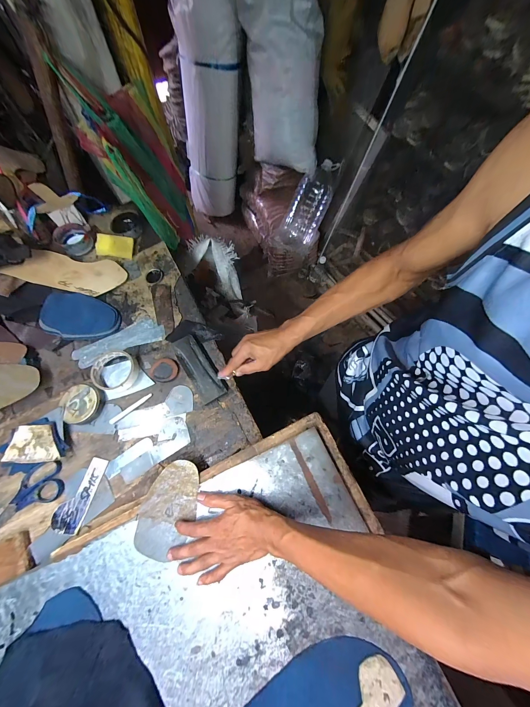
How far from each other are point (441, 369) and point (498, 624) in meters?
0.193

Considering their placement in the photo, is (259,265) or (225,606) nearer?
(225,606)

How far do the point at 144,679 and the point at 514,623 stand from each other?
0.479 meters

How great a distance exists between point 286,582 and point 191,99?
1912 millimetres

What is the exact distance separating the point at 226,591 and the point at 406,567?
0.291 meters

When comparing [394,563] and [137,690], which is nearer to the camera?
[394,563]

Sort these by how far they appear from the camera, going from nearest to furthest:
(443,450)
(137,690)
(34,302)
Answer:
1. (443,450)
2. (137,690)
3. (34,302)

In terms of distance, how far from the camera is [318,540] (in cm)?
30.6

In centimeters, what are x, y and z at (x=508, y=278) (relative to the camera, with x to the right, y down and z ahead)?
(17.8, -5.5, 18.5)

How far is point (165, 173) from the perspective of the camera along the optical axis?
2.264 ft

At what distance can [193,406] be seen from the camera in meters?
0.505

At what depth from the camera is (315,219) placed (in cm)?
140.5

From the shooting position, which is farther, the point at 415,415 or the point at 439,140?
the point at 439,140

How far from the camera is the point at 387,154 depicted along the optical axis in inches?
47.06

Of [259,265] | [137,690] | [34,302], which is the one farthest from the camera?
[259,265]

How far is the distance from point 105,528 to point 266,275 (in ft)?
5.108

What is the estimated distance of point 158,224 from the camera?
639mm

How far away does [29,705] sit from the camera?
0.332 metres

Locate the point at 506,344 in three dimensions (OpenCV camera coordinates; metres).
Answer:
(0.183, -0.007, 0.192)

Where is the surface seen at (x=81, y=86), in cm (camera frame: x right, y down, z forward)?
(-35.7, -51.9, 49.3)

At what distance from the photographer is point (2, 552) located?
415mm

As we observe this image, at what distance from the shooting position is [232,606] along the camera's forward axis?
1.258ft

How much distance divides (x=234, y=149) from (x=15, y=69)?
39.02 inches
